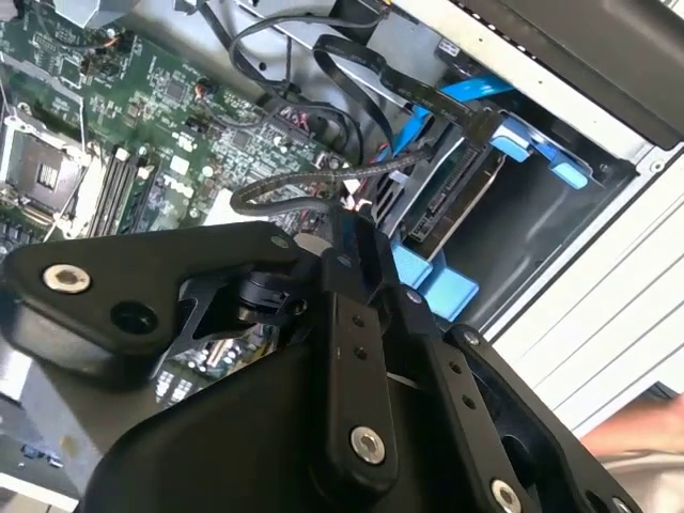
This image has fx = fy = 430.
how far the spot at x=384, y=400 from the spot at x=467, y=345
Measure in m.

0.045

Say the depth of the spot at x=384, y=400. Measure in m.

0.075

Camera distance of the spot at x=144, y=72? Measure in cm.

31.5

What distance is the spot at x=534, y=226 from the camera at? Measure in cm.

23.5

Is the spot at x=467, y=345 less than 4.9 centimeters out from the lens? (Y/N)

N

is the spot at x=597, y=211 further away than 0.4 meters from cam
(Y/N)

N

